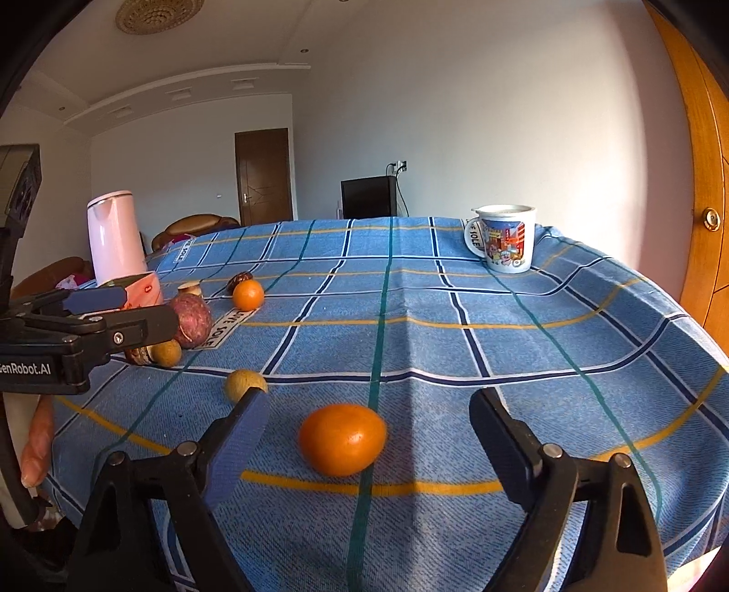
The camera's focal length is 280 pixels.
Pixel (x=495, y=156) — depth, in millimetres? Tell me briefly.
The distance between the lens and pixel (x=495, y=156) is 1065 mm.
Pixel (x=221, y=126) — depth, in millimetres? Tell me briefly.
The distance between the lens and pixel (x=221, y=126) is 3165 mm.
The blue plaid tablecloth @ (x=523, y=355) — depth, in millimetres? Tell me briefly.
The distance between the lens and the blue plaid tablecloth @ (x=523, y=355) is 194 mm.
